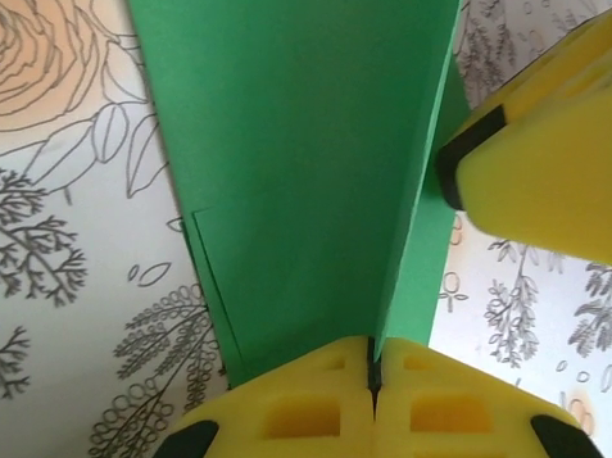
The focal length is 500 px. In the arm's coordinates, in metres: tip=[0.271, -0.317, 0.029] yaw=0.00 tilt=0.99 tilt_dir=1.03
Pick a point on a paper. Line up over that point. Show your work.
Paper: at (295, 101)
Spot straight below the gripper: (332, 362)
Gap right in the image ~ -0.014 m
Gap up in the image ~ 0.054 m
Image right, in the arm's axes = (cos(yaw), sin(yaw)) = (cos(0.00), sin(0.00)) = (1.000, 0.000)
Image up, in the arm's axes = (-sin(yaw), cos(yaw)) = (0.000, 1.000)
Move = gap right * image right + gap up * image up = -0.014 * (1.000, 0.000) + 0.054 * (0.000, 1.000) = (-0.014, 0.054) m
New position = tip + move = (0.271, -0.317) + (-0.014, 0.054) = (0.257, -0.263) m
Length of the move = sqrt((-0.014)**2 + 0.054**2) = 0.056 m
Lined up already (within 0.02 m)? 0.056 >= 0.02, so no
